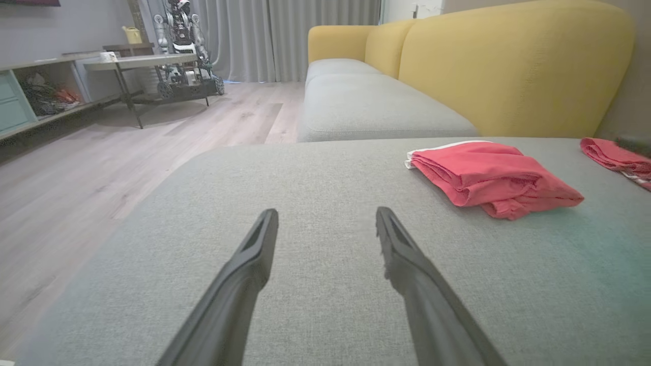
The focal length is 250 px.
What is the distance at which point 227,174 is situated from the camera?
42.5 centimetres

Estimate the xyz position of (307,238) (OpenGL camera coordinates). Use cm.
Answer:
(-1.8, -7.1, -28.3)

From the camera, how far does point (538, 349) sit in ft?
0.641

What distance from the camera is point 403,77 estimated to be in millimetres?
1514

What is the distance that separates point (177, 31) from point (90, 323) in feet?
9.364

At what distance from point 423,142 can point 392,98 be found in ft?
1.512

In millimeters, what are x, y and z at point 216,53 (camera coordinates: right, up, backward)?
(-1466, 1684, -3368)

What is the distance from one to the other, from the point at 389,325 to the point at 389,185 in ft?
0.635

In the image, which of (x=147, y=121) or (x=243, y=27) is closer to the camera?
(x=147, y=121)

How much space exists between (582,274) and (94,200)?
4.876 ft

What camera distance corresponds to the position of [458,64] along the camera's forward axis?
93.1 centimetres

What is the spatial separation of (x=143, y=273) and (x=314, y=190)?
0.718ft

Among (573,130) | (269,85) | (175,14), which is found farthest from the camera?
(269,85)

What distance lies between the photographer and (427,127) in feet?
2.461

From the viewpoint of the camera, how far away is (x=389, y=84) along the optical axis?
3.985 ft

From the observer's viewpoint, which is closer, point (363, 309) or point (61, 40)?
point (363, 309)

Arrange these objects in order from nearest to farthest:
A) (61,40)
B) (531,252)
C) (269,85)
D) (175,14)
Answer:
(531,252) → (61,40) → (175,14) → (269,85)

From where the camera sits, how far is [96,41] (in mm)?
2227

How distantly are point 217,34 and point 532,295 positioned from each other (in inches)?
156.65

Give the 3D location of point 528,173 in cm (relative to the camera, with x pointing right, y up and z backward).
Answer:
(23.8, 0.3, -28.3)

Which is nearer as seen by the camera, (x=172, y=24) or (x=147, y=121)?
(x=147, y=121)

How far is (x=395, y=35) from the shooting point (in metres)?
1.643

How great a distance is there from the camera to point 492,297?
0.226 m
